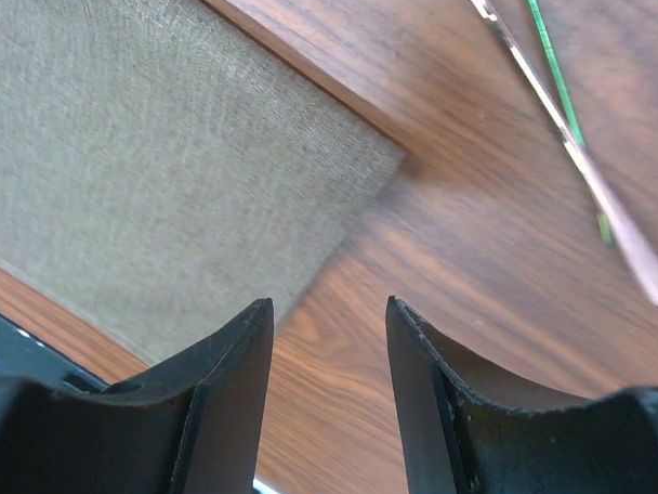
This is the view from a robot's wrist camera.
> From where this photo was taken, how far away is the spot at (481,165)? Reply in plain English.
The camera is 18.8 centimeters from the spot at (481,165).
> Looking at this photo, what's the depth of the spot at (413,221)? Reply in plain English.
Maybe 20.9 centimeters.
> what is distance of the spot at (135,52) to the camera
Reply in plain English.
About 20.5 centimeters.
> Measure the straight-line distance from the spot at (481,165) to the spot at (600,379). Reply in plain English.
It comes to 13.7 centimeters.
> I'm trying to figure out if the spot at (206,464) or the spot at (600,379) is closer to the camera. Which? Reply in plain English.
That's the spot at (206,464).
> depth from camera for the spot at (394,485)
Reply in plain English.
I'd estimate 31.4 centimeters.
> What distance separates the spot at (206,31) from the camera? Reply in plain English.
Roughly 19.2 centimeters.
